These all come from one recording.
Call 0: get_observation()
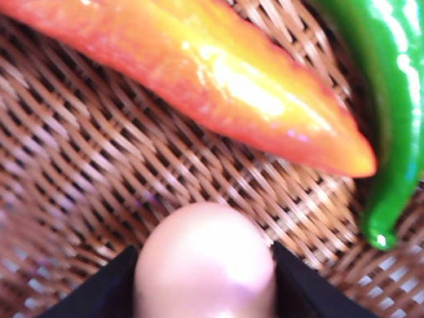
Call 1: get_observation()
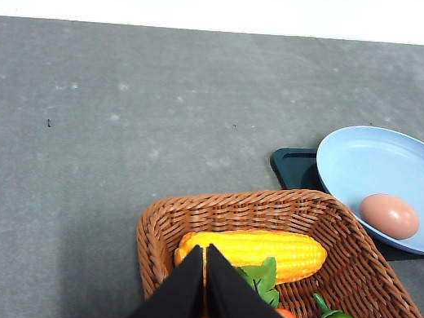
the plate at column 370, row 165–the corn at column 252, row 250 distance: 28.6 centimeters.
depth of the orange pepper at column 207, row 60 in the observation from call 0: 9.7 centimeters.
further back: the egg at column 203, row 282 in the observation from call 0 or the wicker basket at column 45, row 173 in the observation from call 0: The wicker basket.
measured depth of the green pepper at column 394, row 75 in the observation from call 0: 10.8 centimeters.
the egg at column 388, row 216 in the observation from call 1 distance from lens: 39.3 centimeters.
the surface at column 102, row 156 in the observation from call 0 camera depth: 13.2 centimeters.
